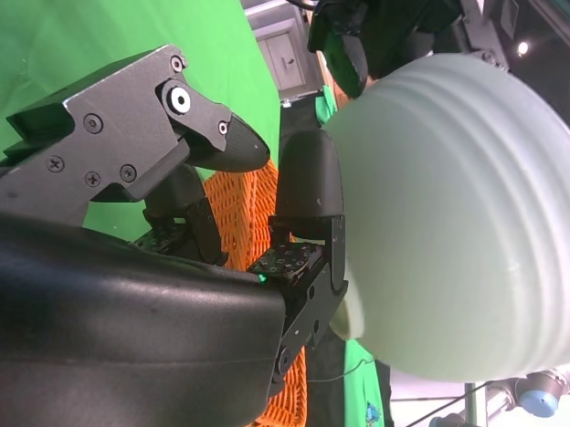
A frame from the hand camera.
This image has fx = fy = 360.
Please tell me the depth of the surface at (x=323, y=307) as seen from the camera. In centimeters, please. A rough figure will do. 15 centimeters
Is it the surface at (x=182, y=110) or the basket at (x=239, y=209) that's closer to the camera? the surface at (x=182, y=110)
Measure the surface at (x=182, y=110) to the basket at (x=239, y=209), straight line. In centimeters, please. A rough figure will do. 22 centimeters
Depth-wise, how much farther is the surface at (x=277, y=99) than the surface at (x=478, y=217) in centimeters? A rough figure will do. 74 centimeters
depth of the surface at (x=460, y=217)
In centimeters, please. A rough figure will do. 15 centimeters
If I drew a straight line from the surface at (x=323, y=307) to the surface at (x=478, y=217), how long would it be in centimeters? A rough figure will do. 7 centimeters
